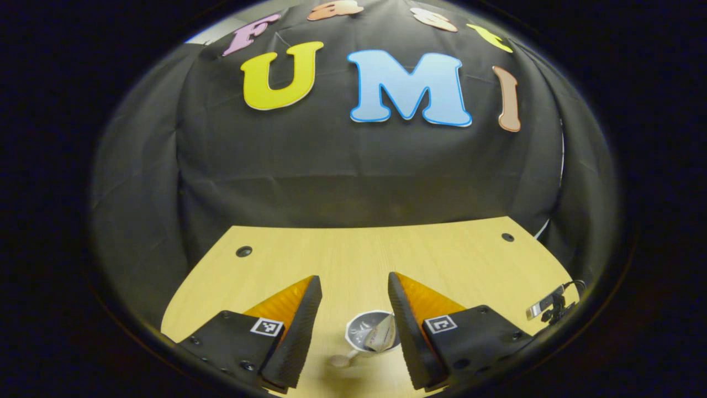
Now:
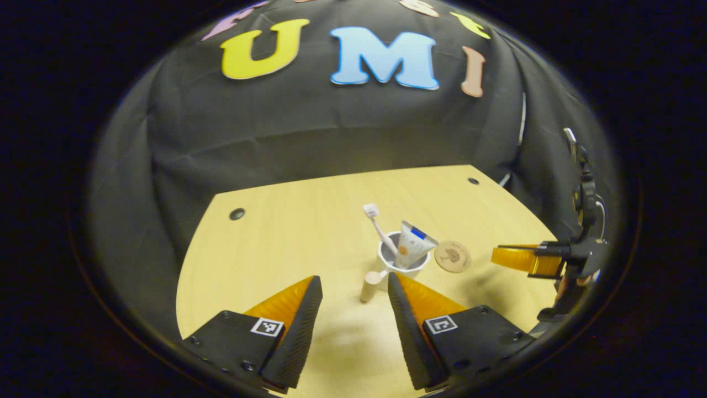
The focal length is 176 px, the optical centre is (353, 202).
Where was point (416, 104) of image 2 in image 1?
[447, 145]
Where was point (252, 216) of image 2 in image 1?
[257, 257]
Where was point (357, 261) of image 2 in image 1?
[342, 331]
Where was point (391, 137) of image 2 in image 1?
[418, 186]
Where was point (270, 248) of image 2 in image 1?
[261, 296]
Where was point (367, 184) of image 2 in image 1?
[384, 240]
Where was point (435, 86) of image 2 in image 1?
[468, 122]
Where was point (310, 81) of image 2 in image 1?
[328, 117]
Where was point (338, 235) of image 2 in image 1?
[333, 299]
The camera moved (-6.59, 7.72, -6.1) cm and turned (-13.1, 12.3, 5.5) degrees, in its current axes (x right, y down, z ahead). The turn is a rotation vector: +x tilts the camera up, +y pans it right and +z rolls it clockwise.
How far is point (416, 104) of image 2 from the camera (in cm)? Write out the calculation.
Same point in image 1: (447, 145)
Lens distortion: too large to triangulate
Estimated depth ≈ 56.7 cm
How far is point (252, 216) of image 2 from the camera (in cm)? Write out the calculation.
Same point in image 1: (257, 257)
Lens distortion: too large to triangulate
Estimated depth ≈ 48.7 cm
